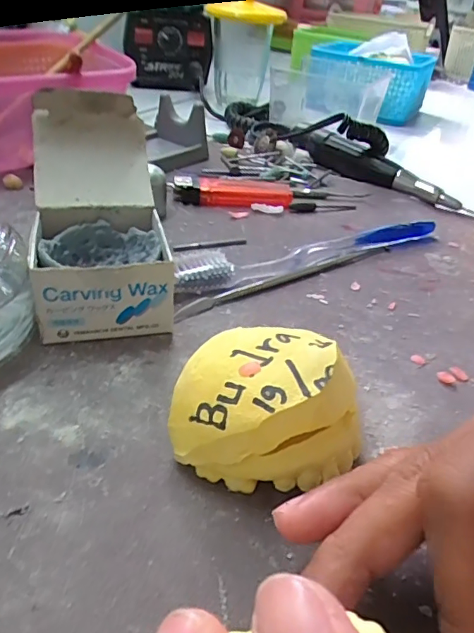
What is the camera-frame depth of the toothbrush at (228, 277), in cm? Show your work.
Opposite edges: (175, 273), (430, 236)
Actual size parallel to the image plane ≈ 14.5 cm
Size in the image = √((430 - 175)² + (273 - 236)²) = 258 px
Focal length ≈ 500 px
Depth = focal length · actual size / size in the image = 500 · 14.5 / 258 = 28.1 cm
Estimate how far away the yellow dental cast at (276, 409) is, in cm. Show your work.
Opposite edges: (167, 418), (360, 417)
Actual size parallel to the image plane ≈ 6.3 cm
Size in the image = √((360 - 167)² + (418 - 417)²) = 193 px
Depth = focal length · actual size / size in the image = 500 · 6.3 / 193 = 16.3 cm
